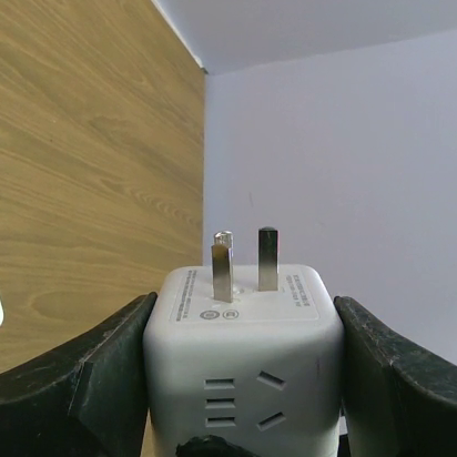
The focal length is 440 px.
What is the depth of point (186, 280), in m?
0.146
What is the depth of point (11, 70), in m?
0.369
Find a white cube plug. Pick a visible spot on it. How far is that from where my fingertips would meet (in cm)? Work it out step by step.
Where the fingertips would meet: pixel (247, 306), depth: about 14.9 cm
White cube plug: pixel (245, 363), depth: about 11.2 cm
Forward = object depth - fingertip depth = 11.2 - 14.9 = -3.7 cm
Right of the fingertips: about 0.1 cm
Down from the fingertips: about 1.1 cm
Distance = sqrt(forward^2 + right^2 + down^2) = sqrt((-3.7)^2 + 0.1^2 + 1.1^2) = 3.9 cm
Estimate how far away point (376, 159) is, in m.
0.728
